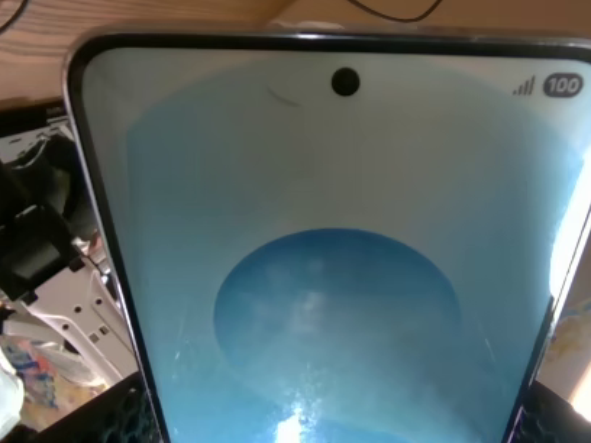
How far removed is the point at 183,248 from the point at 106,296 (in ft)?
1.366

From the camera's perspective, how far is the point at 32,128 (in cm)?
51.4

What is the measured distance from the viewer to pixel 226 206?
70 millimetres

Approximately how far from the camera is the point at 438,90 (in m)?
0.059

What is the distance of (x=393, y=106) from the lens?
0.200ft

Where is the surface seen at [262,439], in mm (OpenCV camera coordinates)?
(-6, 43, 93)

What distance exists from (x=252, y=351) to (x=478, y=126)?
0.172ft

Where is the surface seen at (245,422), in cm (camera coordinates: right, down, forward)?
(-0.9, 3.9, 9.1)

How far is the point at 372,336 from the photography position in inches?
3.11

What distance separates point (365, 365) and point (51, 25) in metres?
0.421

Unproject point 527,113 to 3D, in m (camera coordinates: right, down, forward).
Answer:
(0.030, -0.014, 0.059)

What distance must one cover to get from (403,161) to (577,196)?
2.5 centimetres

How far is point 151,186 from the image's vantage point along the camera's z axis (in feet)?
0.229

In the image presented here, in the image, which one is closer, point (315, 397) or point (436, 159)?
point (436, 159)

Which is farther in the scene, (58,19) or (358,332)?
(58,19)

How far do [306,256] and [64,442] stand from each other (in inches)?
1.67

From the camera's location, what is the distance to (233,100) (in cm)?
6.3

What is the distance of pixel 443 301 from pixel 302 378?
0.030m

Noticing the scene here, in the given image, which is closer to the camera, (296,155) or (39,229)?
(296,155)

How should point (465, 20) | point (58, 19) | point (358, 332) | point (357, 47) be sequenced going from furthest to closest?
1. point (465, 20)
2. point (58, 19)
3. point (358, 332)
4. point (357, 47)

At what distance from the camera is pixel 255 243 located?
73 mm

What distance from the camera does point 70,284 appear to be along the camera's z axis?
44.6 centimetres

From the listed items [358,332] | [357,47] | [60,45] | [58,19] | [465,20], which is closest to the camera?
[357,47]
